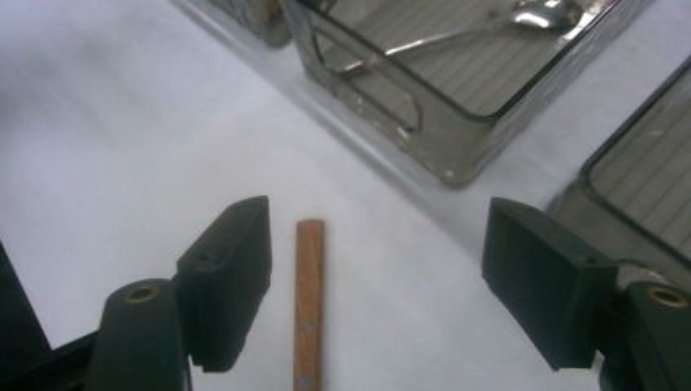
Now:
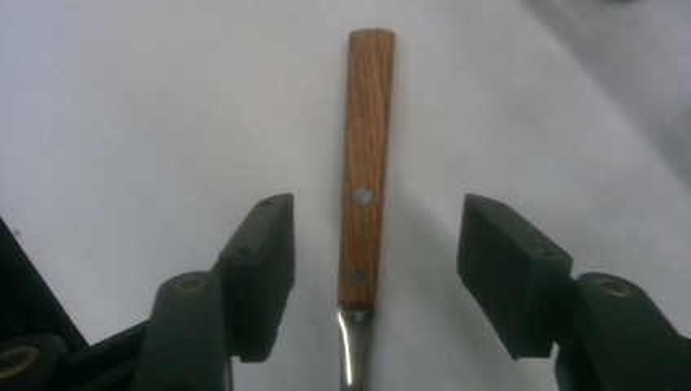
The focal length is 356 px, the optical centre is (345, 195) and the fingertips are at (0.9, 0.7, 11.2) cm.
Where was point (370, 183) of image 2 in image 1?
[311, 317]
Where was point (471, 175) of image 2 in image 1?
[379, 305]
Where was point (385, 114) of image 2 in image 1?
[319, 271]
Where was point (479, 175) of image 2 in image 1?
[385, 305]
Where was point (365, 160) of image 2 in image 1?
[307, 302]
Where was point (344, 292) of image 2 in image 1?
out of view
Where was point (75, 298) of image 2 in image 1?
out of view
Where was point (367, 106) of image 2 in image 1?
[307, 268]
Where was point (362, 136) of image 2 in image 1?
[305, 286]
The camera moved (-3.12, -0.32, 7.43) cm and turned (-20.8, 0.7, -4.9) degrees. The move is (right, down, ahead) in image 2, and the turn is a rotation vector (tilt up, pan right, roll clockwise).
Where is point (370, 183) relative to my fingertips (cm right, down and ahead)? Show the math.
Match in image 1: (311, 317)
Lens distortion: small
Corrected for the turn = (311, 317) rotated by (20.8, -0.7, 4.9) degrees = (304, 180)
Disparity in x = 304 − 370 = -66 px
Pixels from centre = 304 − 345 = -41 px
Depth = (focal length × move right − pixels from centre × move ahead) ÷ disparity = (356 × (-3.12) − (-41) × 7.43) ÷ (-66) = (-1110.72 − (-304.63)) ÷ (-66) = -806.09 ÷ (-66) = 12.2 cm
Right of the camera = (x − centre x) × depth ÷ focal length = (370 − 345) × 12.2 ÷ 356 = 0.9 cm
Down from the camera = (y − centre y) × depth ÷ focal length = (183 − 195) × 12.2 ÷ 356 = -0.4 cm
From the fingertips = (right, down, depth) − fingertips = (0.9, -0.4, 12.2) − (0.9, 0.7, 11.2) = (0.0, -1.1, 1.0) cm
Between the fingers? maybe
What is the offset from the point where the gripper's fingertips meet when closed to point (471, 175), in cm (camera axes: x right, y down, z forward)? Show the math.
Match in image 1: (379, 305)
Lens distortion: small
Corrected for the turn = (379, 305) rotated by (20.8, -0.7, 4.9) degrees = (370, 175)
Disparity in x = 370 − 471 = -101 px
Pixels from centre = 370 − 345 = 25 px
Depth = (focal length × move right − pixels from centre × move ahead) ÷ disparity = (356 × (-3.12) − 25 × 7.43) ÷ (-101) = (-1110.72 − 185.75) ÷ (-101) = -1296.47 ÷ (-101) = 12.8 cm
Right of the camera = (x − centre x) × depth ÷ focal length = (471 − 345) × 12.8 ÷ 356 = 4.5 cm
Down from the camera = (y − centre y) × depth ÷ focal length = (175 − 195) × 12.8 ÷ 356 = -0.7 cm
From the fingertips = (right, down, depth) − fingertips = (4.5, -0.7, 12.8) − (0.9, 0.7, 11.2) = (3.6, -1.4, 1.6) cm
Between the fingers? no
